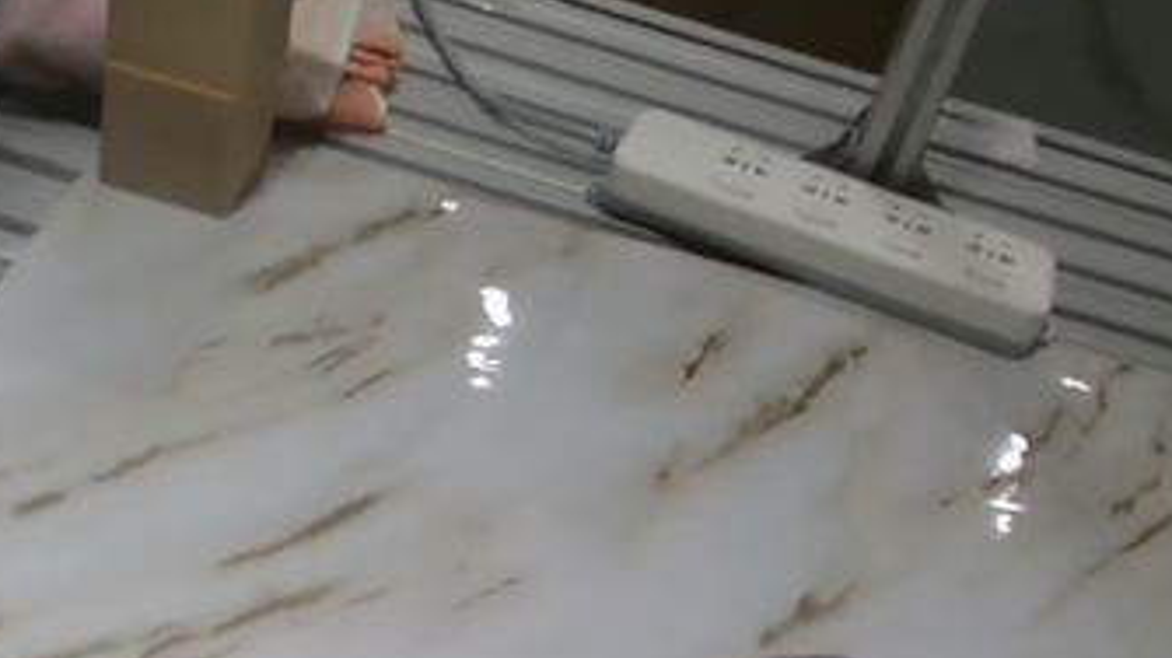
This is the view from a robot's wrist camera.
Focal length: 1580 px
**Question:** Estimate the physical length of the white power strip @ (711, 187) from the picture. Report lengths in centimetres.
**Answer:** 21.8

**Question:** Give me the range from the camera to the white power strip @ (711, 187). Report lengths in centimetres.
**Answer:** 76.3

